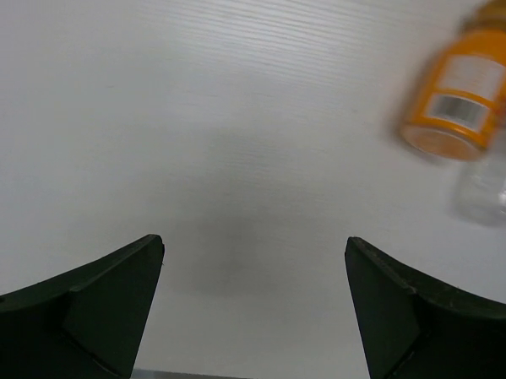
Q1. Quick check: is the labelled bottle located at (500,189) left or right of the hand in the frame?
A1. right

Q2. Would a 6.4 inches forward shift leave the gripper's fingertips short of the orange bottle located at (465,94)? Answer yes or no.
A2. no

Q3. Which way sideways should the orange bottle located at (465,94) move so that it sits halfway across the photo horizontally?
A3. left

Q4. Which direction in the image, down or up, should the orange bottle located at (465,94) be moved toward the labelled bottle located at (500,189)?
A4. down

